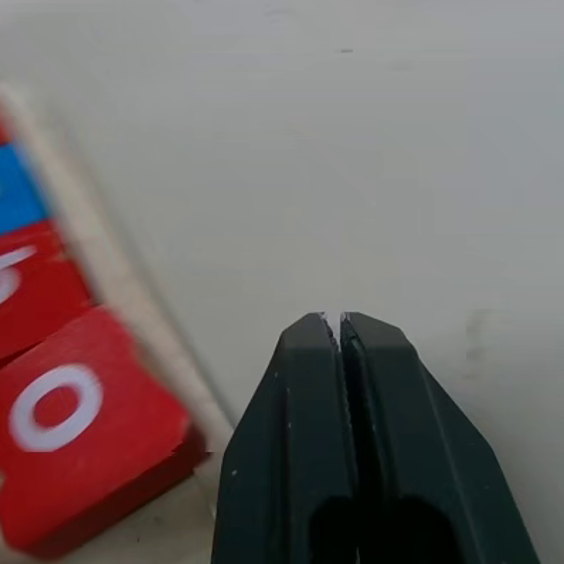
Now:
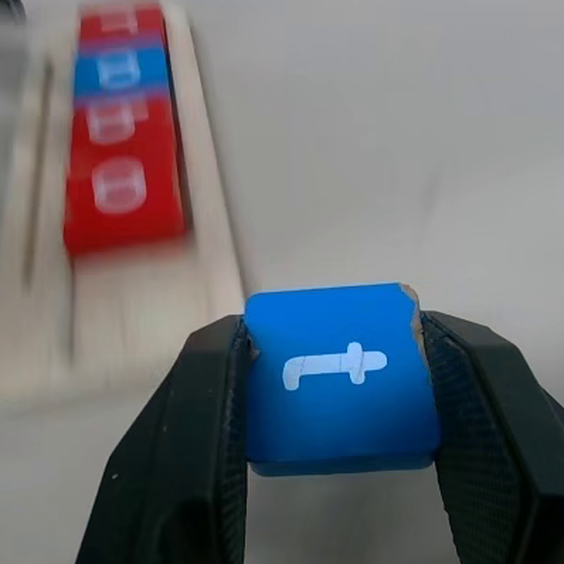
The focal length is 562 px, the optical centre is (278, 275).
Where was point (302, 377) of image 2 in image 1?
moved
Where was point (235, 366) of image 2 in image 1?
on the gripper
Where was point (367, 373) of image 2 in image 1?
moved
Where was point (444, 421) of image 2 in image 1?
on the gripper
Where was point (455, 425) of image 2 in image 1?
on the gripper
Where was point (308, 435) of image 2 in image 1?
moved
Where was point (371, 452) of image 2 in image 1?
on the gripper
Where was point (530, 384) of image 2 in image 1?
on the gripper
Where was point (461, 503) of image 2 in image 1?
on the gripper
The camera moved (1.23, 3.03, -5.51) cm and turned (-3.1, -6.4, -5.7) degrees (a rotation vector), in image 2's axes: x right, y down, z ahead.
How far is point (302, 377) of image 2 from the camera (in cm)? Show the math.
Match in image 1: it moved, so can't triangulate
Depth by eye ≈ 8.8 cm
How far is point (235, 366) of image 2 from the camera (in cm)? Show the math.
Match in image 1: it moves with the camera, so can't triangulate
Depth by eye ≈ 7.9 cm
